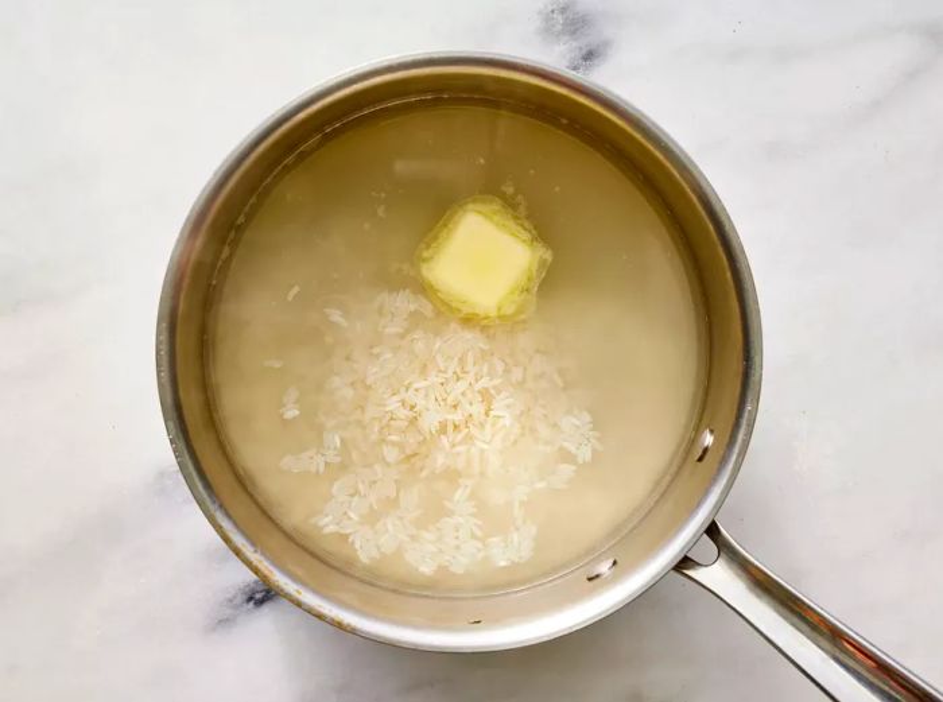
What's the actual width across the butter pat? Roughly is fine.
Answer: around 4 cm
need width of the pan rim
Roughly is fine.
Answer: around 20 cm
how far the metal handle @ (804, 629) from the butter pat @ (482, 262)
Roughly is fine.
Answer: around 17 cm
